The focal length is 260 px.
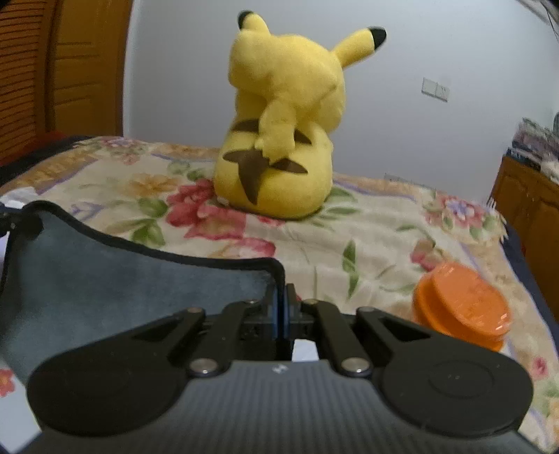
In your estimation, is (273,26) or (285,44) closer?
(285,44)

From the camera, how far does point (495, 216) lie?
1.939 ft

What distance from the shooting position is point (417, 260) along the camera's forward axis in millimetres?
428

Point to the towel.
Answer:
(115, 279)

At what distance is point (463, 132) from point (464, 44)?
1.794 feet

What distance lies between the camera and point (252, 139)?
0.426m

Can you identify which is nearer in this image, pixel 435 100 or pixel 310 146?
pixel 310 146

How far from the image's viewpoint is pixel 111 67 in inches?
45.26

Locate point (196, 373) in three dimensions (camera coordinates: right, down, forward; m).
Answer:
(-0.020, 0.034, 0.052)

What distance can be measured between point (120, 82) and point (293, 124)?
1.654 meters

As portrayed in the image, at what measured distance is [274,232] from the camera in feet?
1.428

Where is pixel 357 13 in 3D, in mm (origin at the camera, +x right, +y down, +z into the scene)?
(399, -1142, 962)

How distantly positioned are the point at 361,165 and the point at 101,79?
1713mm

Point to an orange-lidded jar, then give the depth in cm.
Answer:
(461,307), 12.0 cm

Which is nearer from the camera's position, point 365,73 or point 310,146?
point 310,146

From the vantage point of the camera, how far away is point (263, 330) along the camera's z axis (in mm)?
88

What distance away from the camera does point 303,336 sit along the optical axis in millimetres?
91

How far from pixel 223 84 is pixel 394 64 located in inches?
37.92

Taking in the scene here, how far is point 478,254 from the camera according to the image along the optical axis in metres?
0.479
